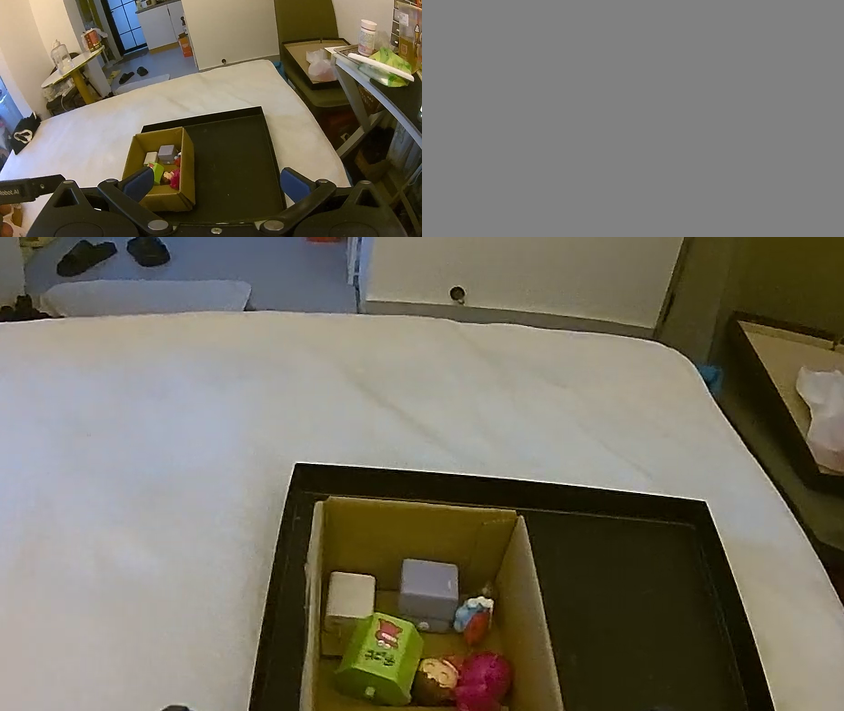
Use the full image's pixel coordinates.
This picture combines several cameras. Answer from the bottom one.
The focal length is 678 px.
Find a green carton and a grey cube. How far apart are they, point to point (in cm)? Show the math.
Green carton: at (379, 659), depth ≈ 45.4 cm
Grey cube: at (430, 587), depth ≈ 50.9 cm
Gap across the image ≈ 5.8 cm
Depth gap = 50.9 − 45.4 = 5.5 cm
Total distance = √(gap across the image² + depth gap²) = √(5.8² + 5.5²) = 8.0 cm
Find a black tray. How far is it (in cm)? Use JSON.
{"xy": [657, 636], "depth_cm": 56.7}
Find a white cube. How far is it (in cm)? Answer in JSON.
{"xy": [351, 597], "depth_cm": 52.0}
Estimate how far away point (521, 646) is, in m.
0.473
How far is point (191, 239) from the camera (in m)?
2.185
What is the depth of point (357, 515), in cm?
50.2
